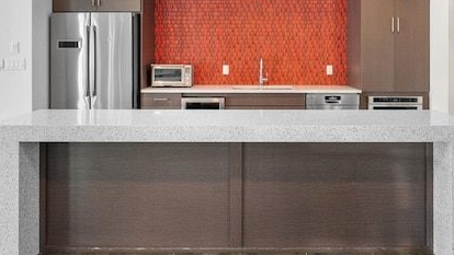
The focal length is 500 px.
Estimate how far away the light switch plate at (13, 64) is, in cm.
503.9
